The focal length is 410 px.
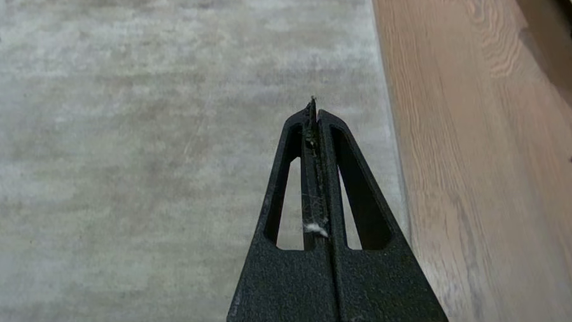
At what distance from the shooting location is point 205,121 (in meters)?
0.96

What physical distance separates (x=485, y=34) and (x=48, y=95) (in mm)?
1158

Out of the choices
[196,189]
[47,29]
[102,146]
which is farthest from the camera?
[47,29]

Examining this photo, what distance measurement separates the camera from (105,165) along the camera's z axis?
2.948 ft

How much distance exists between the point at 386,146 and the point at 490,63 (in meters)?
0.40

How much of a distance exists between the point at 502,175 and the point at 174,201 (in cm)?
68.3

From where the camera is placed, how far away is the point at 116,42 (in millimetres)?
1116

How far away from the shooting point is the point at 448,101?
3.222ft

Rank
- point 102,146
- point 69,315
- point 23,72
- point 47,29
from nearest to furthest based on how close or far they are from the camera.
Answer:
point 69,315 → point 102,146 → point 23,72 → point 47,29

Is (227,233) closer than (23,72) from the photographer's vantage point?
Yes

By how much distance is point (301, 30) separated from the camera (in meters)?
1.13

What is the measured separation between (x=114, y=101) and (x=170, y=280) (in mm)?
484

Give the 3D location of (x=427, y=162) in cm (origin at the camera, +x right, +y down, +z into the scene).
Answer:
(30.2, 0.2, 88.9)

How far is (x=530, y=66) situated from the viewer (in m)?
1.04

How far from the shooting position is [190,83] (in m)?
1.03

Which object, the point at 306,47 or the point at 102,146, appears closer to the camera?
the point at 102,146

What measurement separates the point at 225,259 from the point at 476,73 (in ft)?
2.49

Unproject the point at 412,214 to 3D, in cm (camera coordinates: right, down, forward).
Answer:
(25.0, 10.4, 82.6)

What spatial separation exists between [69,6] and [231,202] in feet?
2.81

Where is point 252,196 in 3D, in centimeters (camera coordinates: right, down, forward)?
(-6.8, 7.2, 84.9)

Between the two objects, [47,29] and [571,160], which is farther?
[47,29]

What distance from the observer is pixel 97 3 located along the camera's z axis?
1.22m

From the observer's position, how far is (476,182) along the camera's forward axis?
86.0cm
